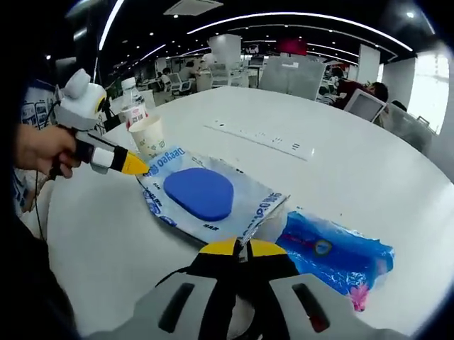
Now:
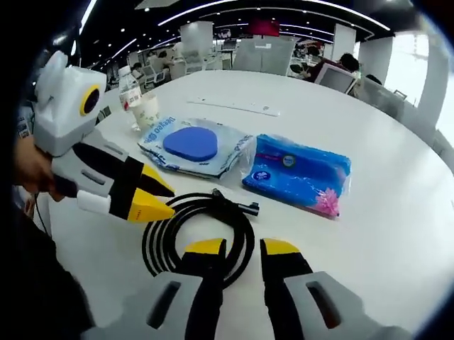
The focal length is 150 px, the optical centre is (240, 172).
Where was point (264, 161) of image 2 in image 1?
[293, 244]
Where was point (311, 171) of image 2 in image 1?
[347, 262]
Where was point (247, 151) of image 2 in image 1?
[271, 222]
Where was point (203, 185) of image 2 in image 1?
hidden
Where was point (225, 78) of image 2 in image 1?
[249, 98]
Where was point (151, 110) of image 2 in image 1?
[153, 137]
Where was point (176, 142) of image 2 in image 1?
[180, 187]
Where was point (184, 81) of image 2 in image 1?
[204, 97]
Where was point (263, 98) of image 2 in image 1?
[293, 130]
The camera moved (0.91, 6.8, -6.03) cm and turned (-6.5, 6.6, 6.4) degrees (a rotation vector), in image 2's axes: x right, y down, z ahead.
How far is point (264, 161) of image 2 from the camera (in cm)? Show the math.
In image 1: (293, 244)
Lens distortion: too large to triangulate
Depth by eye ≈ 20.8 cm
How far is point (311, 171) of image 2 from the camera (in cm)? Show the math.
In image 1: (347, 262)
Lens distortion: too large to triangulate
Depth by eye ≈ 18.3 cm
